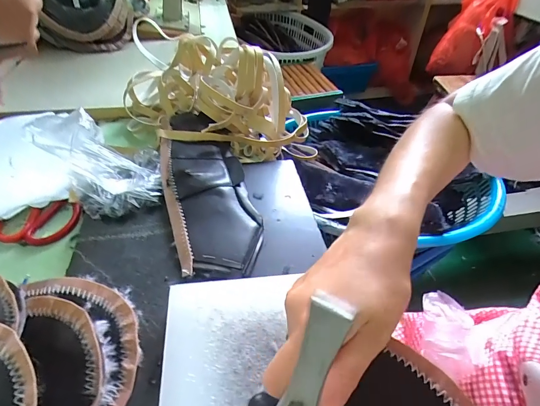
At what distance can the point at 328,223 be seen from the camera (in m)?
0.56

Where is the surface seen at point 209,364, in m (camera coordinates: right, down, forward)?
(-0.050, 0.132, 0.263)

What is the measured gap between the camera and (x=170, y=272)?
357 millimetres

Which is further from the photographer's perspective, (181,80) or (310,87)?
(310,87)

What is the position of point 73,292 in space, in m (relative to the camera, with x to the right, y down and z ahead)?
(-0.197, 0.089, 0.321)

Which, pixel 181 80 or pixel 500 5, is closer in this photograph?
pixel 181 80

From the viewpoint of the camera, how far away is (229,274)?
35.0 cm

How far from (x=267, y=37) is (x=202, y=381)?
1.52 m

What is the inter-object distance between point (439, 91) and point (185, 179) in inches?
57.08

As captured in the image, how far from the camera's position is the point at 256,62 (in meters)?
0.50

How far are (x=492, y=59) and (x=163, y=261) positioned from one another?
6.314 ft

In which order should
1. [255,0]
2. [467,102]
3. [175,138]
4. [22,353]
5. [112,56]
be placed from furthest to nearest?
1. [255,0]
2. [112,56]
3. [175,138]
4. [467,102]
5. [22,353]

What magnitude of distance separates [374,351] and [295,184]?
0.31m

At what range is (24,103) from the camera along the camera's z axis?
35.43 inches

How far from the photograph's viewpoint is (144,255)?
0.37 meters

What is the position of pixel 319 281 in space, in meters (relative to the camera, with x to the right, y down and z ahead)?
(0.034, 0.053, 0.218)

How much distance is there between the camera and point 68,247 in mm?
400

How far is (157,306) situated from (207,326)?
76 mm

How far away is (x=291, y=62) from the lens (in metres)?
1.34

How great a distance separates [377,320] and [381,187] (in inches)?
4.48

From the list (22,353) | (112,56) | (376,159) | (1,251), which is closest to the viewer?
(22,353)

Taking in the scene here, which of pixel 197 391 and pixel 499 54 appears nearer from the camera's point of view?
pixel 197 391

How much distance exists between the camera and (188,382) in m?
0.25
